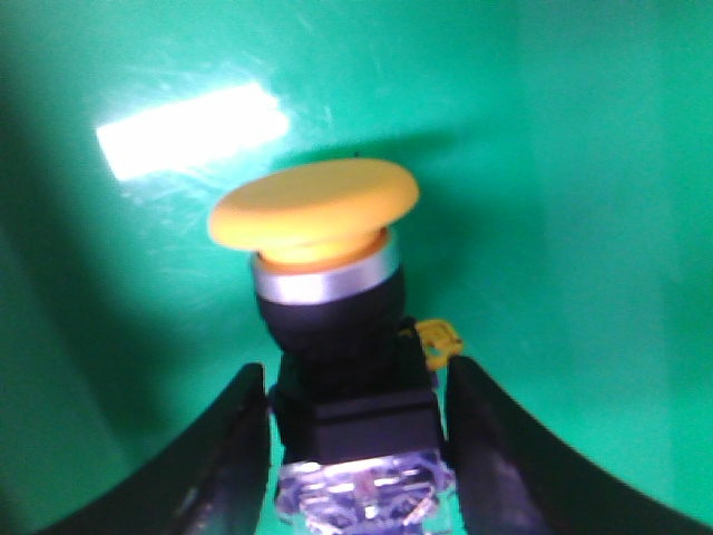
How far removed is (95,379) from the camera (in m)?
0.139

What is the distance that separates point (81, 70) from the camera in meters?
0.126

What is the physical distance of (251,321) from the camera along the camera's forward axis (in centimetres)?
14.6

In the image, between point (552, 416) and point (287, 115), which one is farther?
point (552, 416)

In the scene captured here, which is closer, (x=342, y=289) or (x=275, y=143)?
(x=342, y=289)

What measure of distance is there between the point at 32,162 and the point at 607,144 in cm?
13.8

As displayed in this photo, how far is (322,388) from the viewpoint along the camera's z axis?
0.102 m

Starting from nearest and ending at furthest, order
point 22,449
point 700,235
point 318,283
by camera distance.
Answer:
point 318,283 < point 22,449 < point 700,235

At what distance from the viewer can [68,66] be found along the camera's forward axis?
0.125 m

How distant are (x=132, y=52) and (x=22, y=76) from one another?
2.5 centimetres

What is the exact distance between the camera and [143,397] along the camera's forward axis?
0.147 meters

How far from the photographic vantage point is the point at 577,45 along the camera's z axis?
0.130m

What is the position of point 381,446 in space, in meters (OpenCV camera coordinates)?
(0.005, 0.035, 0.101)

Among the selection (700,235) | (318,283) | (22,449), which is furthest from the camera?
(700,235)

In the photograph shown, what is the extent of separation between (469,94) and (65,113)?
9.5 cm

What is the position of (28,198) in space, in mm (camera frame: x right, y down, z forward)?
(-75, -13, 128)

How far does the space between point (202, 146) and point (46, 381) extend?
65mm

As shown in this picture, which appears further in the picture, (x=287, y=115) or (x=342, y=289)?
(x=287, y=115)

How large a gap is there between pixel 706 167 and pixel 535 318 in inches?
2.23

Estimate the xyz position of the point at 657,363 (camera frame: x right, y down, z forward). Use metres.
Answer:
(0.086, 0.031, 0.157)

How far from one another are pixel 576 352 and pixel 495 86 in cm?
7.6

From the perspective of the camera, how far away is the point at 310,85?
0.424 ft

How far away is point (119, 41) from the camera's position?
12.4 centimetres
